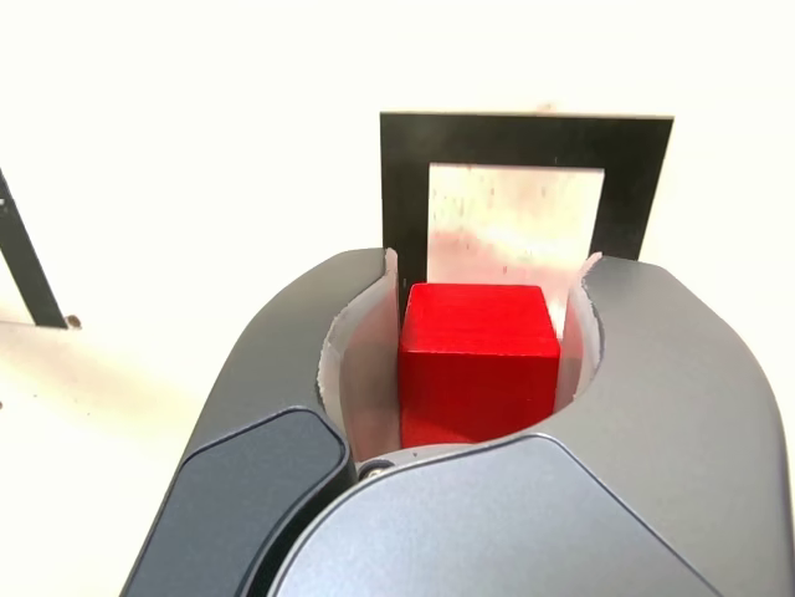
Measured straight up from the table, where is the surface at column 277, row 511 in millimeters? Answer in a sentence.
Relative to the table, the height of the surface at column 277, row 511 is 142 millimetres.
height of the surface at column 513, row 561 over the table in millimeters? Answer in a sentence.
Relative to the table, the height of the surface at column 513, row 561 is 147 millimetres.
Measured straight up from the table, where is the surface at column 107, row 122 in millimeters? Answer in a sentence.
The surface at column 107, row 122 is 0 millimetres above the table.
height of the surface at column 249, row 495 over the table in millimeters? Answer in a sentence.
The surface at column 249, row 495 is 140 millimetres above the table.
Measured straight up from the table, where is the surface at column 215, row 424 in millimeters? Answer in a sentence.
The surface at column 215, row 424 is 129 millimetres above the table.
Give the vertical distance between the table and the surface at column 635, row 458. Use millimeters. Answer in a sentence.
The surface at column 635, row 458 is 132 millimetres above the table.
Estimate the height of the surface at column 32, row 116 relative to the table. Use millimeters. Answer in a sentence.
Measured up from the table, the surface at column 32, row 116 is at 0 millimetres.
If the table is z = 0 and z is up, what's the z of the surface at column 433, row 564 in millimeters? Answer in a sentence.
The surface at column 433, row 564 is 148 millimetres above the table.
